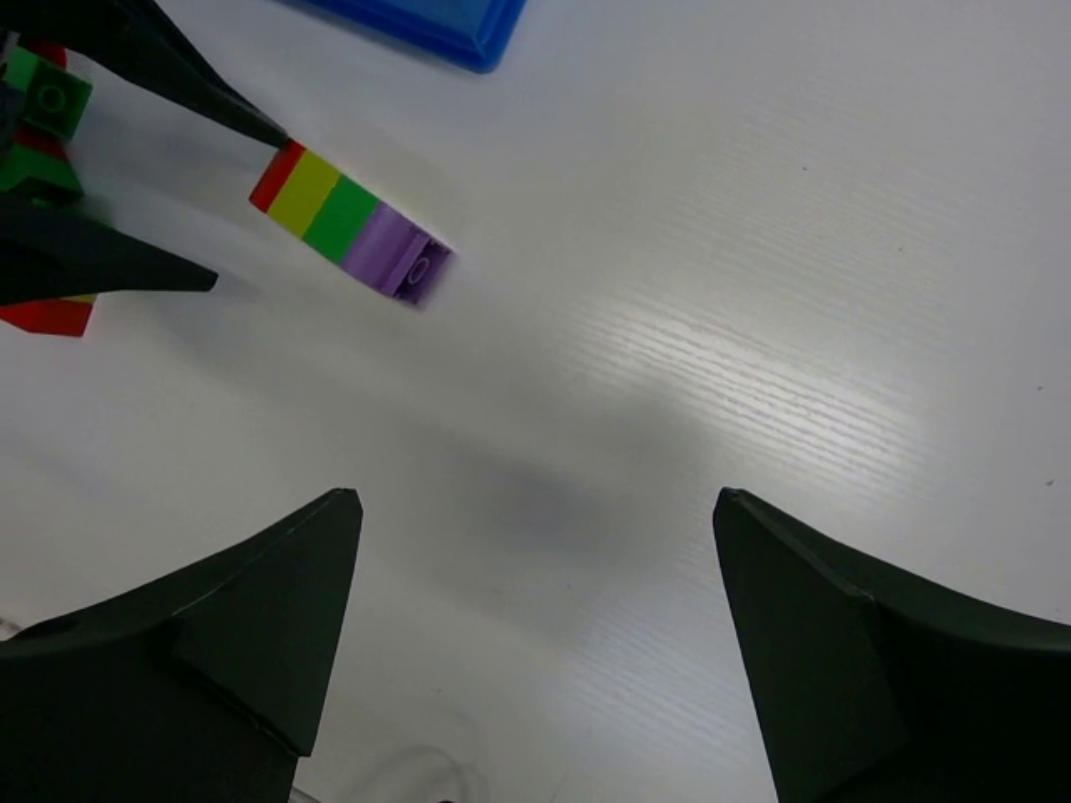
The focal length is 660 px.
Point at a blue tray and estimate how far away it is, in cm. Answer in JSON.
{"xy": [466, 32], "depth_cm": 28.7}
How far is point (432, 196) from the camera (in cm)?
31.8
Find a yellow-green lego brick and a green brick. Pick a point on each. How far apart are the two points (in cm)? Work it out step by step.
Yellow-green lego brick: pixel (295, 208), depth: about 26.4 cm
Green brick: pixel (347, 208), depth: about 26.0 cm
Gap across the image: about 2.2 cm
Depth gap = 26.4 - 26.0 = 0.4 cm
Straight-line distance = sqrt(gap across the image^2 + depth gap^2) = sqrt(2.2^2 + 0.4^2) = 2.2 cm
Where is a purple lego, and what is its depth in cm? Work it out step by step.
Pixel: (392, 258)
Edges: (377, 288), (417, 226)
Apparent size = sqrt((417 - 377)^2 + (288 - 226)^2) = 74 px
Actual size: about 3.0 cm
Distance from the camera = focal length * actual size / apparent size = 660 * 3.0 / 74 = 26.8 cm
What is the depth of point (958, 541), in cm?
28.5
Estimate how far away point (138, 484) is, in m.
0.349
